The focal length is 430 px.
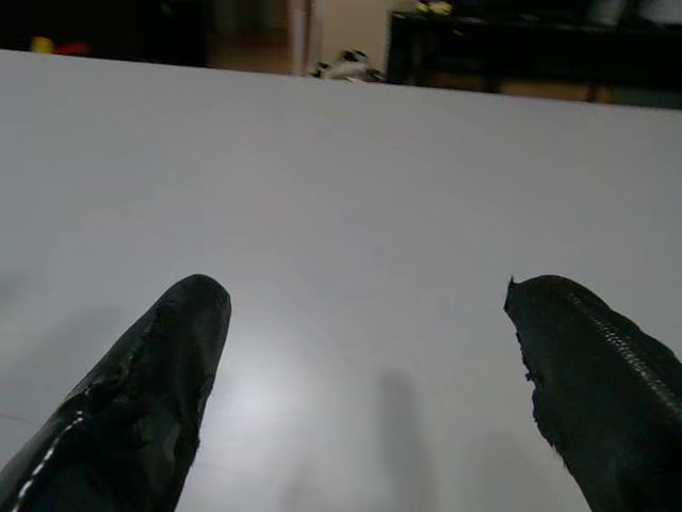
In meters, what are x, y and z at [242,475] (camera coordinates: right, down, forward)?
(-0.036, 0.082, 0.157)

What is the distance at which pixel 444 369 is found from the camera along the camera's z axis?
0.201m

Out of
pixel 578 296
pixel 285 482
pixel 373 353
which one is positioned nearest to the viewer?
pixel 578 296

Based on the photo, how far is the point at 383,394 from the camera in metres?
0.190

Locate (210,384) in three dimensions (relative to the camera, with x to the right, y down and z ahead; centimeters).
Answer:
(-2.6, 2.7, 8.7)

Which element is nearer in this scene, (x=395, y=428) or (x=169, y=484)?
(x=169, y=484)

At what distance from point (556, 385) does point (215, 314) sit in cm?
7.0

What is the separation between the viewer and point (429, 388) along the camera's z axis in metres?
0.192

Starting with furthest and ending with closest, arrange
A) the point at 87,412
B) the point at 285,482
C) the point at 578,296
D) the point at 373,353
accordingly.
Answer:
1. the point at 373,353
2. the point at 285,482
3. the point at 578,296
4. the point at 87,412

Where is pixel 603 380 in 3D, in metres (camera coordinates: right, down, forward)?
(0.043, 0.021, 0.071)

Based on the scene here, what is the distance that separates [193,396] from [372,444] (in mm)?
113

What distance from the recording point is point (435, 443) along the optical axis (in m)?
0.170

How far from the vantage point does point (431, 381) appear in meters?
0.195

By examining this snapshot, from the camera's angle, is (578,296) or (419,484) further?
(419,484)

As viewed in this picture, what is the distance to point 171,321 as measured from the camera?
0.076 meters

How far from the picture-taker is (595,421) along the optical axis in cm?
7.2

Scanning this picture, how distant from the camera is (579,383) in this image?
7.6 centimetres

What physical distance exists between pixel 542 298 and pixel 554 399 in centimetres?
2.0

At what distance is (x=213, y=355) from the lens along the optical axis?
0.090 m

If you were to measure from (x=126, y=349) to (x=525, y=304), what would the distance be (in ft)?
0.257

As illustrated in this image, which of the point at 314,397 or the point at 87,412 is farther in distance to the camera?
the point at 314,397

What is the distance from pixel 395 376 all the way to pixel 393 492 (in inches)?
2.04

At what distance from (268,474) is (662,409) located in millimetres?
134
